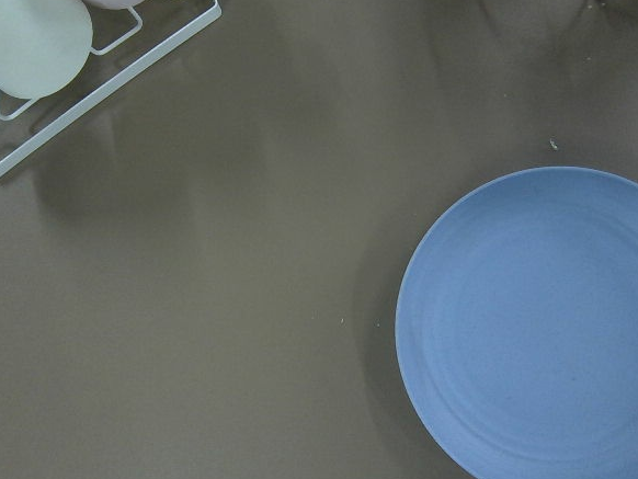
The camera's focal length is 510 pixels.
distance camera the point at <285, 91> 39.3 cm
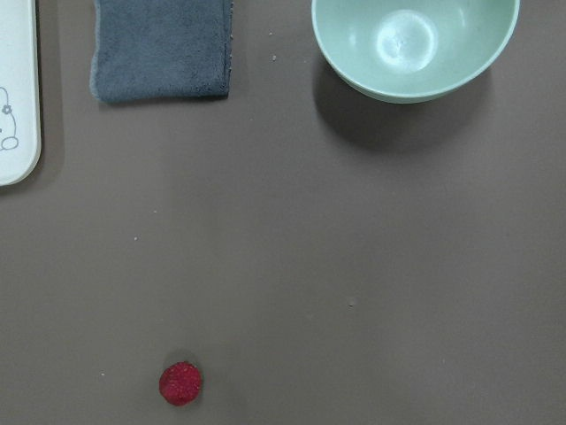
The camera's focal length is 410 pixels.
distance camera the point at <544, 32> 30.7 cm
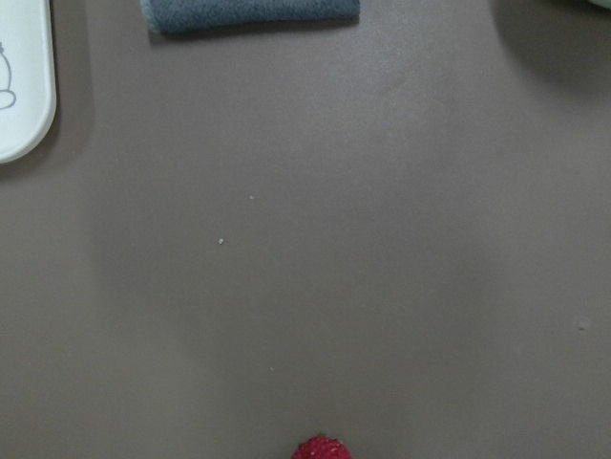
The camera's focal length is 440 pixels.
distance camera the point at <372, 115> 24.2 cm
